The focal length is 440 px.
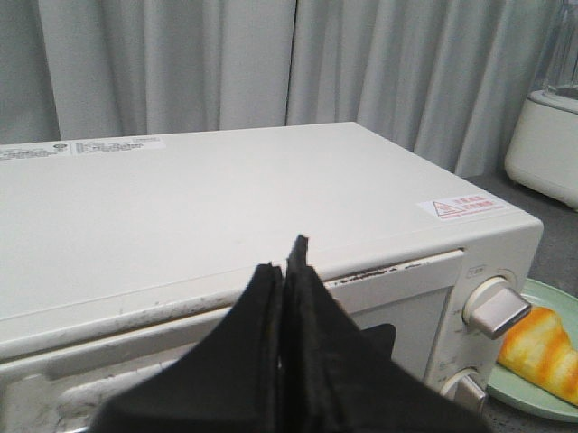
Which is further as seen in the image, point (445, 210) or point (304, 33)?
point (304, 33)

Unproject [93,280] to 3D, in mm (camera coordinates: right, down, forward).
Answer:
(-78, 33, 176)

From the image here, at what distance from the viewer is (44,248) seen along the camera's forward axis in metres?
0.195

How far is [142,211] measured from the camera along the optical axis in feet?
0.765

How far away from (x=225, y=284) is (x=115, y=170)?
0.140 meters

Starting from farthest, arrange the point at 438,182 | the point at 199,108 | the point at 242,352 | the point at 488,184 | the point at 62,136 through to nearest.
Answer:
the point at 488,184, the point at 199,108, the point at 62,136, the point at 438,182, the point at 242,352

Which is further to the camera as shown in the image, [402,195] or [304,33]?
[304,33]

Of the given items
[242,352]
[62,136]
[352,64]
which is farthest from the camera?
[352,64]

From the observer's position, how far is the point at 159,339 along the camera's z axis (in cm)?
16.3

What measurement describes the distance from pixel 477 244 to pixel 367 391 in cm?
19.8

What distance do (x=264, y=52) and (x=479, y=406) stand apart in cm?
44.6

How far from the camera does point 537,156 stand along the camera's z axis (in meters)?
0.772

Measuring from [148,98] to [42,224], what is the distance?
12.74 inches

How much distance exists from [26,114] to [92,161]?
248 millimetres

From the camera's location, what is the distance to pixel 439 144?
0.805 meters

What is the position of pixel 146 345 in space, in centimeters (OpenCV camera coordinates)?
(-5.2, 5.4, 16.1)

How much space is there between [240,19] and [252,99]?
0.326ft

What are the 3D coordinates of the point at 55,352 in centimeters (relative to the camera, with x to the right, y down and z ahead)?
(-8.0, 5.3, 15.2)

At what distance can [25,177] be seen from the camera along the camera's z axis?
0.853ft

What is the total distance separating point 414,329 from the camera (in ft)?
0.831

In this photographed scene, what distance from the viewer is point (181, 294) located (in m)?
0.173

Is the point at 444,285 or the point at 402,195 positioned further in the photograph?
the point at 402,195

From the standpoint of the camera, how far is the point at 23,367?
0.147 m
